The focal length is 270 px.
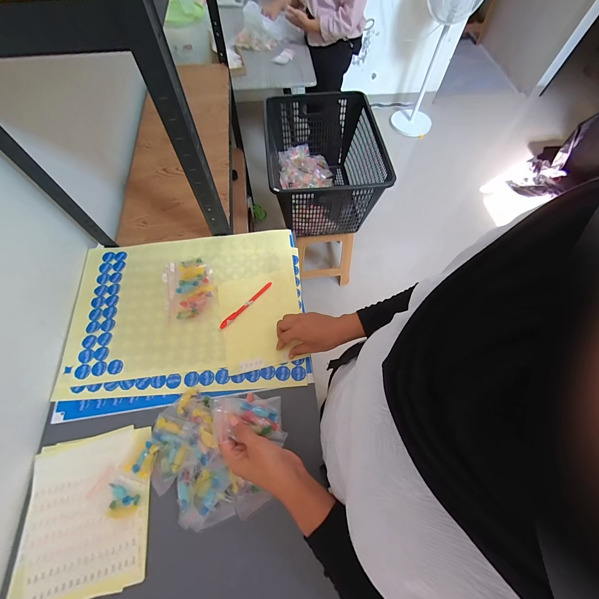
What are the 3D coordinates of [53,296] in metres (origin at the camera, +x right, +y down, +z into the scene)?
(-0.479, -0.006, 0.521)

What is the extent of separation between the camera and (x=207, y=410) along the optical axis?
469mm

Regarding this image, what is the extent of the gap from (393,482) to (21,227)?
0.686m

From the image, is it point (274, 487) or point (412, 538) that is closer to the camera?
point (412, 538)

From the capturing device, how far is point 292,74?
108.0 centimetres

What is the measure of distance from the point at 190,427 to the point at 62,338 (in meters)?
0.316

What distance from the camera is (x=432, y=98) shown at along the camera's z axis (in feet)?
6.727

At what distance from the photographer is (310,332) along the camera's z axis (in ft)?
1.561

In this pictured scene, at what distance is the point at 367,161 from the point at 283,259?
67.6 cm

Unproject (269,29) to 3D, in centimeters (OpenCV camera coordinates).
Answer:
(-12.4, -110.6, 109.5)

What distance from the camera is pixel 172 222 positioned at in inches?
27.67

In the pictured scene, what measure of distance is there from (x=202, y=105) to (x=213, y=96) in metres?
0.054

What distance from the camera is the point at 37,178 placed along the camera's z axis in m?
0.456

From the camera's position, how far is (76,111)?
0.571 metres

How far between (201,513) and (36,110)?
79.4cm

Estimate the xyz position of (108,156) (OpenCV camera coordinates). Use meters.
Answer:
(-0.493, -0.371, 0.693)

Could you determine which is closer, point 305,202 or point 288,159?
point 305,202

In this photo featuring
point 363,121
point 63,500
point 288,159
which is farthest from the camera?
point 288,159

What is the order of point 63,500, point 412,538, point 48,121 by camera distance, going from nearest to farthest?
point 412,538
point 63,500
point 48,121

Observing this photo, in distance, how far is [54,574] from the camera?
384 millimetres

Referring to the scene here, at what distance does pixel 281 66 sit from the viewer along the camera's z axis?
3.615ft

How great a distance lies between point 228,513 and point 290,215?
33.11 inches

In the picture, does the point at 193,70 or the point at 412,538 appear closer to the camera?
the point at 412,538
